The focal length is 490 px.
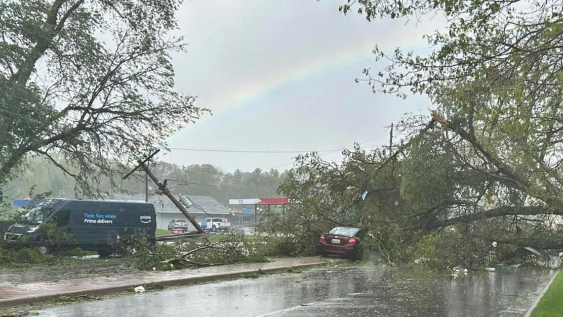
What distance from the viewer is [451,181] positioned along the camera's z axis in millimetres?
18891

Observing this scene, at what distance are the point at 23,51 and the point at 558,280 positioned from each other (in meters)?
20.0

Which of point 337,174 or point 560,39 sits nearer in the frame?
point 560,39

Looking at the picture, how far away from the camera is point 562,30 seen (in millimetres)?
7082

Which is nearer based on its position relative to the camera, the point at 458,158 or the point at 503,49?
the point at 503,49

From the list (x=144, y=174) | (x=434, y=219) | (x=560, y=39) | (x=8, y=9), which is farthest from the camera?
(x=144, y=174)

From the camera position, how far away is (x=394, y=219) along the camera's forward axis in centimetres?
2106

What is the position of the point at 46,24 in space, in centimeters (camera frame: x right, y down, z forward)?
(-833, -473, 1748)

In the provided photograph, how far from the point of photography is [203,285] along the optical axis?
13070 mm

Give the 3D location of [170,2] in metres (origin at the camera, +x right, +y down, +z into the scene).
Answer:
(-4.76, -6.65, 21.08)

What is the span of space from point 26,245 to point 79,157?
4555 millimetres

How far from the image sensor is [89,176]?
70.4 ft

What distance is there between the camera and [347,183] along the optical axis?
2250 cm

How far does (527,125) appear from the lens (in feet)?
25.2

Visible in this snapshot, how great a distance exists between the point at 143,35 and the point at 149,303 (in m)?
14.1

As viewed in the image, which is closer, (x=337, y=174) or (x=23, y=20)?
(x=23, y=20)

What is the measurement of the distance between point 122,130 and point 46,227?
5049mm

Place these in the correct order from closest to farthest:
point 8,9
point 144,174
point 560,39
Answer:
point 560,39, point 8,9, point 144,174

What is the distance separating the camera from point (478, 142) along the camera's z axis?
685 inches

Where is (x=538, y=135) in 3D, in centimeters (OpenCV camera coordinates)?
(502, -44, 963)

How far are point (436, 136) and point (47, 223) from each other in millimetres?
14872

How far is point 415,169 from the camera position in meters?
18.9

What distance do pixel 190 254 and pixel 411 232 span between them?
29.0 ft
